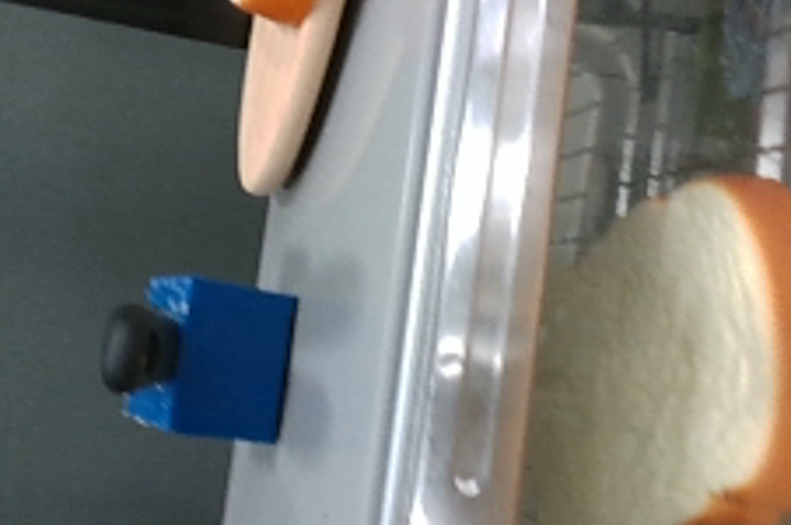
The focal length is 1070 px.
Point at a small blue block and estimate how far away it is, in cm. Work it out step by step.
Pixel: (222, 390)
Endpoints: (199, 433), (227, 285)
Apparent span = sqrt((227 - 199)^2 + (433 - 285)^2) = 151 px
True span ≈ 4.8 cm
Distance = focal length * true span / apparent span = 1070 * 4.8 / 151 = 34.0 cm
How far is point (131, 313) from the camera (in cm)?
27.7
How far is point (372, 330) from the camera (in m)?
0.280
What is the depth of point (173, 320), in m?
0.347
